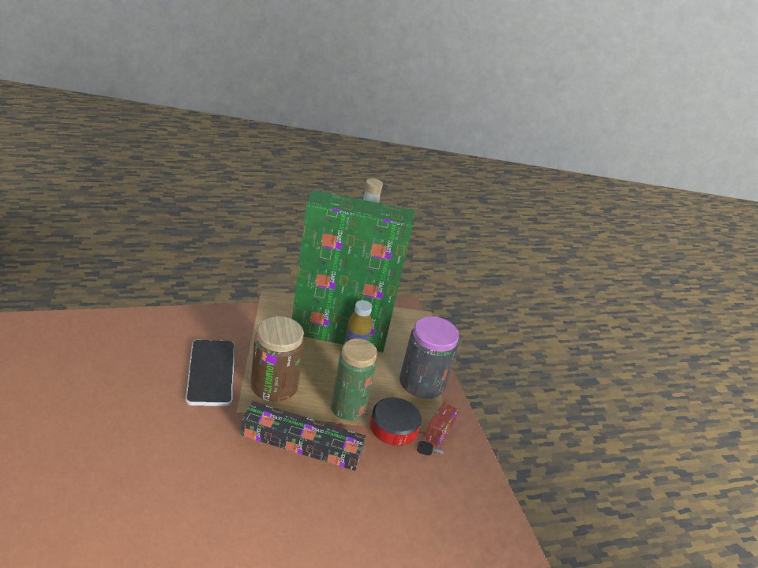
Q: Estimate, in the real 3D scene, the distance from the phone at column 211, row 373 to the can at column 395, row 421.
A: Around 1 ft
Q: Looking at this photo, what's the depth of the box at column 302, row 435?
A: Around 4 ft
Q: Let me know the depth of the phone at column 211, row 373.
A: Around 4 ft
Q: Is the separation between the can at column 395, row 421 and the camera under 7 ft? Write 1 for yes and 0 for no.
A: 1
